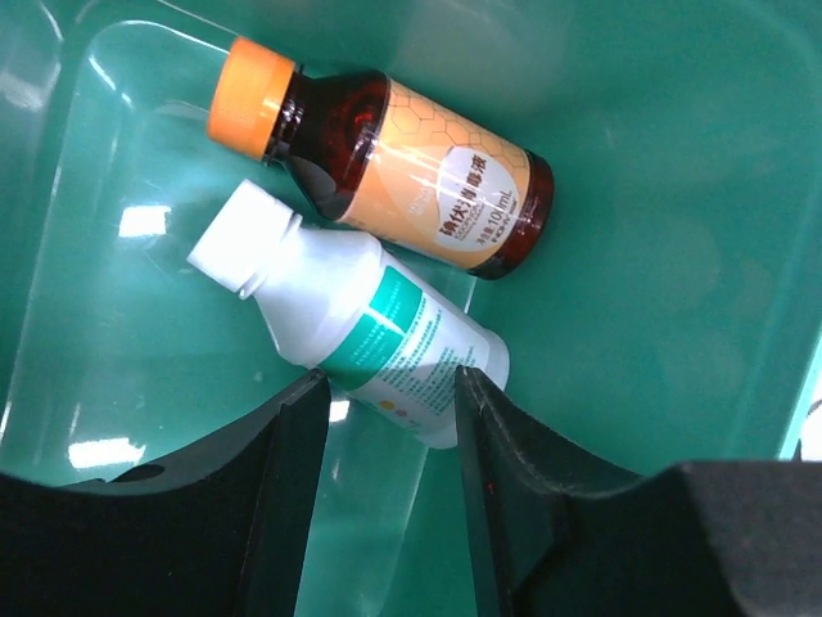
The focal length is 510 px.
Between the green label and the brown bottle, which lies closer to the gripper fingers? The green label
